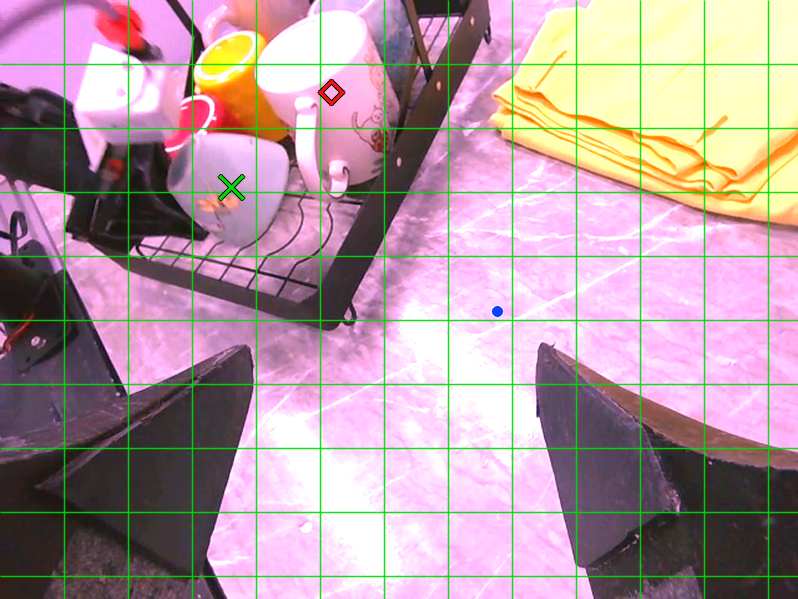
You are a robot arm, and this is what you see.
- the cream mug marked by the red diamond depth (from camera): 15 inches
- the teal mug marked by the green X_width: 3 inches
